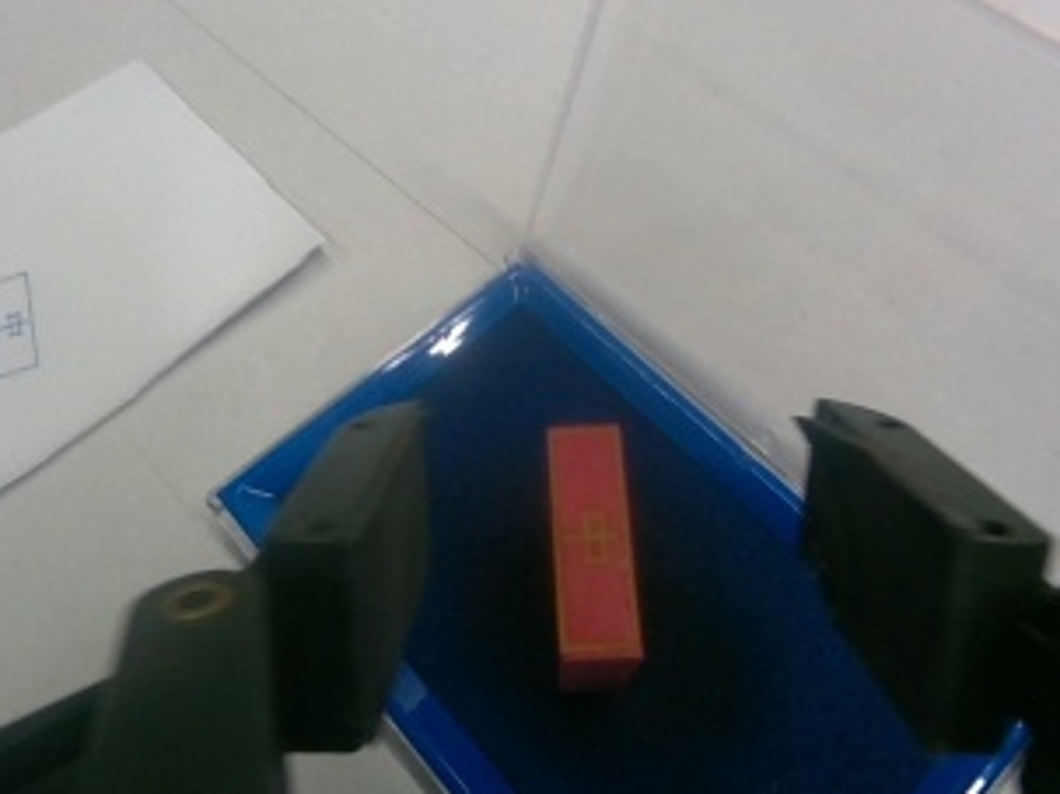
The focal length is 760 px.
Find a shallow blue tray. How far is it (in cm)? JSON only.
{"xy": [753, 739], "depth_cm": 12.8}
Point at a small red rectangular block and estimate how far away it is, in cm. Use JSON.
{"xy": [596, 617], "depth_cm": 10.3}
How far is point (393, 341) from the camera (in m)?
0.182
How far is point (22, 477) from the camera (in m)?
0.168
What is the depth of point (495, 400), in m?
0.157
